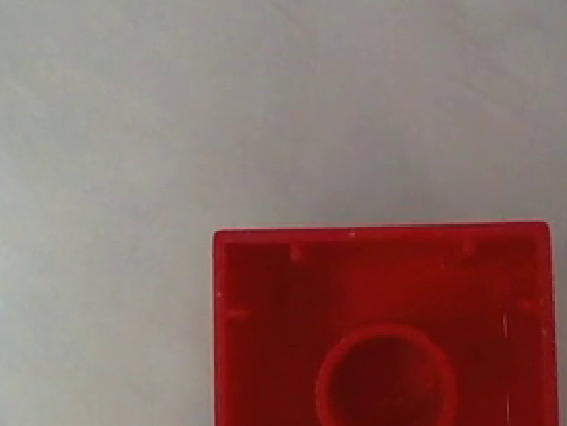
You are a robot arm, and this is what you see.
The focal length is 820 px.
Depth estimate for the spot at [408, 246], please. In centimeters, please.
8 cm.

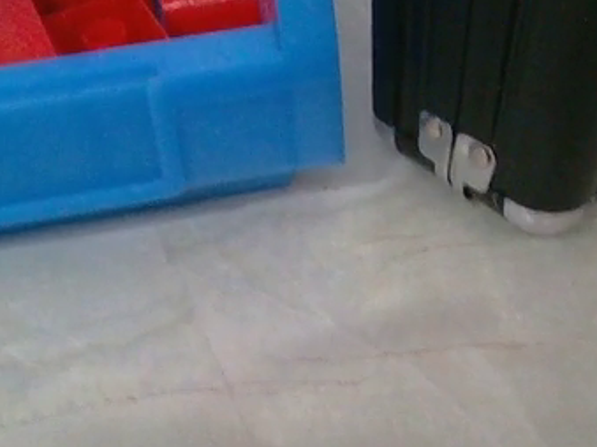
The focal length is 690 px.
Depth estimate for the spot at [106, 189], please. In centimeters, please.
17 cm.

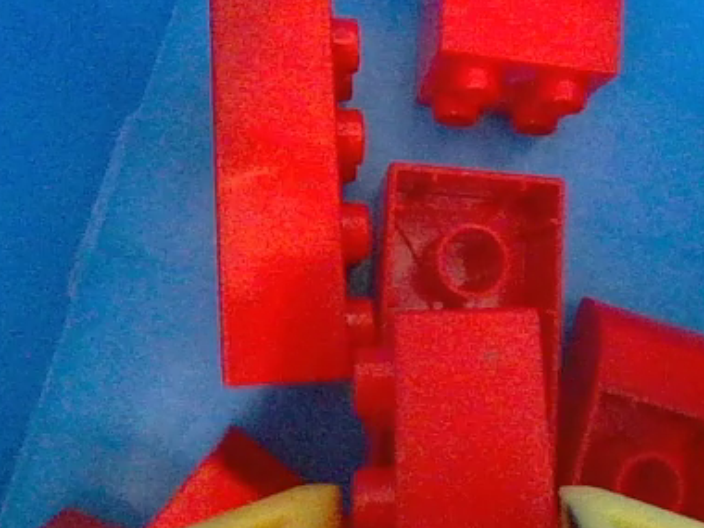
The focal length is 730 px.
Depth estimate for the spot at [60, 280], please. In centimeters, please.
14 cm.

